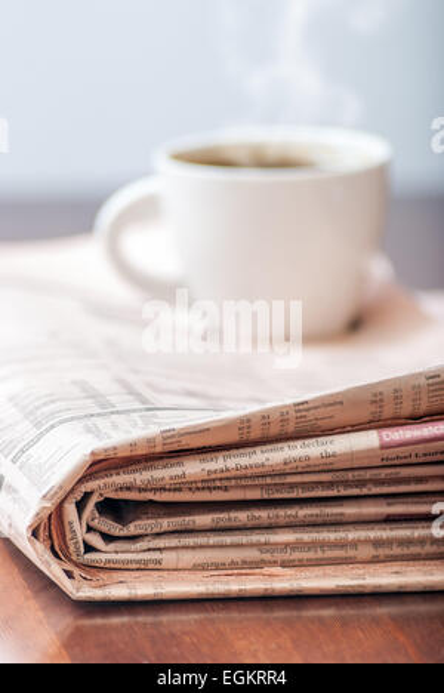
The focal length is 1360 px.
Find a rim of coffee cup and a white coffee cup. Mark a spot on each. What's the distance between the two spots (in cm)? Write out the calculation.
Rim of coffee cup: at (273, 135), depth ≈ 50.8 cm
White coffee cup: at (264, 219), depth ≈ 45.7 cm
Gap across the image ≈ 3.7 cm
Depth gap = 50.8 − 45.7 = 5.1 cm
Straight-line distance = √(gap across the image² + depth gap²) = √(3.7² + 5.1²) = 6.3 cm
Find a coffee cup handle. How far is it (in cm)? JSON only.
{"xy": [119, 224], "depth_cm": 50.5}
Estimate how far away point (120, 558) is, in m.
0.355
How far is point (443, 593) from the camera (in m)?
0.355
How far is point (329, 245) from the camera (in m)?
0.463
